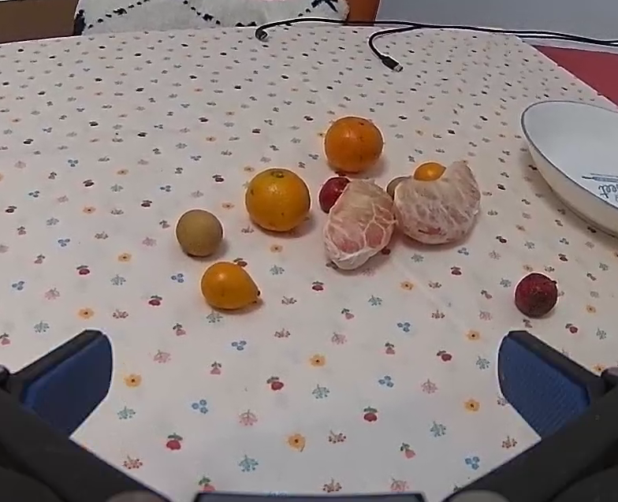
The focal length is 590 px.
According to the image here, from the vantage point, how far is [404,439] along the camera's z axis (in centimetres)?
25.8

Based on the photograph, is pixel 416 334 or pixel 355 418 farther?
pixel 416 334

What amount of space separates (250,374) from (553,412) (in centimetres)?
18.4

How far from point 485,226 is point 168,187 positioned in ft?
0.718

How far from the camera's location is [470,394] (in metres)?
0.282

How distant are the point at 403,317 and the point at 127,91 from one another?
1.061ft

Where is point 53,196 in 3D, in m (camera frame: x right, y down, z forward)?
(-0.167, -0.033, 0.357)

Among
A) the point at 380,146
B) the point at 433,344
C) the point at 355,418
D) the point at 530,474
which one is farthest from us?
the point at 380,146

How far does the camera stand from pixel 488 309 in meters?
0.333

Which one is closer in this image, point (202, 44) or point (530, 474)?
point (530, 474)

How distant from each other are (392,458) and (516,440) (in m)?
0.065

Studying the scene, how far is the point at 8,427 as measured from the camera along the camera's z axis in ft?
0.249

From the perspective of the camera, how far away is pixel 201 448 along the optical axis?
0.240 metres

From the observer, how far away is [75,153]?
1.303 feet

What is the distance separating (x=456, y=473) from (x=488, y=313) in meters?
0.112

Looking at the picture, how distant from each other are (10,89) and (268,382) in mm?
376

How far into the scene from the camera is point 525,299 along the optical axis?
12.86 inches

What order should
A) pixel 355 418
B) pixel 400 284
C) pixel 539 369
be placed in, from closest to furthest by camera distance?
1. pixel 539 369
2. pixel 355 418
3. pixel 400 284

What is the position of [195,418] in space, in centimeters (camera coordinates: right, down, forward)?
(-5.0, 7.5, 25.1)

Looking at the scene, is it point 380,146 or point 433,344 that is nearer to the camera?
point 433,344

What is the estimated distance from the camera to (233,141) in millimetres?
441

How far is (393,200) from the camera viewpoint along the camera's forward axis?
36.9 centimetres

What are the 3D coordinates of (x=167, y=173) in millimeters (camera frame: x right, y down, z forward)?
(-98, -52, 395)
